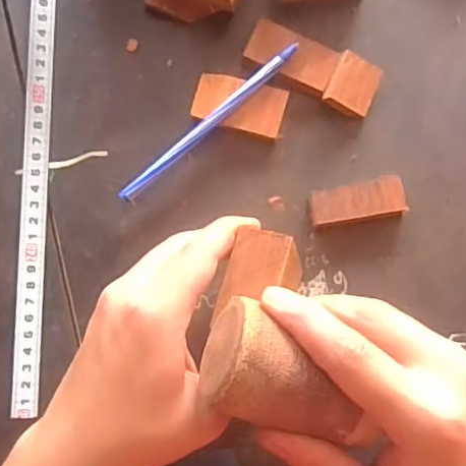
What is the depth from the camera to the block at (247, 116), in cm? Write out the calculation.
Edges: (194, 93), (283, 117)
True size across the view ~ 5.6 cm
Size in the image = sqrt((283 - 194)**2 + (117 - 93)**2) = 92 px
Focal length ~ 630 px
Distance from the camera = focal length * true size / size in the image = 630 * 5.6 / 92 = 38.3 cm
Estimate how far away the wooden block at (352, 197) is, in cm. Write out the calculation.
Edges: (309, 208), (404, 192)
True size across the view ~ 5.8 cm
Size in the image = sqrt((404 - 309)**2 + (208 - 192)**2) = 96 px
Distance from the camera = focal length * true size / size in the image = 630 * 5.8 / 96 = 38.1 cm
